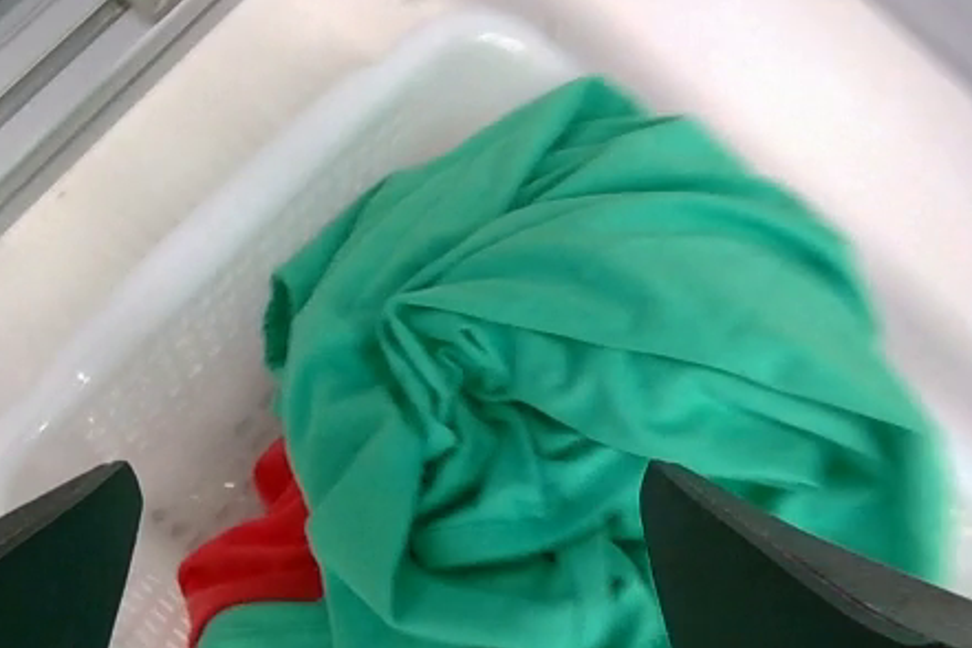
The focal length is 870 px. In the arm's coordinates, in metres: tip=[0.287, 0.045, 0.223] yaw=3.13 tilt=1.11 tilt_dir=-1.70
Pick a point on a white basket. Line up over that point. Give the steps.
White basket: at (159, 389)
Spot straight below the gripper: (317, 512)
Offset right in the picture ≈ -0.046 m
Offset up in the picture ≈ 0.046 m
Picture right, in the arm's axes = (cos(yaw), sin(yaw)) = (cos(3.13), sin(3.13)) = (-1.000, 0.012)
Picture up, in the arm's axes = (-sin(yaw), cos(yaw)) = (-0.012, -1.000)
Move = offset right · picture right + offset up · picture up = -0.046 · (-1.000, 0.012) + 0.046 · (-0.012, -1.000) = (0.045, -0.047) m
New position = tip + move = (0.287, 0.045) + (0.045, -0.047) = (0.332, -0.002) m
Distance to move = √(0.045² + (-0.047)²) = 0.065 m
Lined up before the move (within 0.02 m)? 0.065 ≥ 0.02, so no
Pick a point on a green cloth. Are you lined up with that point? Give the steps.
Green cloth: at (565, 303)
Spot straight below the gripper: (317, 512)
Offset right in the picture ≈ 0.057 m
Offset up in the picture ≈ 0.052 m
Picture right, in the arm's axes = (cos(yaw), sin(yaw)) = (cos(3.13), sin(3.13)) = (-1.000, 0.012)
Picture up, in the arm's axes = (-sin(yaw), cos(yaw)) = (-0.012, -1.000)
Move = offset right · picture right + offset up · picture up = 0.057 · (-1.000, 0.012) + 0.052 · (-0.012, -1.000) = (-0.058, -0.051) m
New position = tip + move = (0.287, 0.045) + (-0.058, -0.051) = (0.229, -0.006) m
Distance to move = √((-0.058)² + (-0.051)²) = 0.077 m
Lined up (within 0.02 m)? 0.077 ≥ 0.02, so no
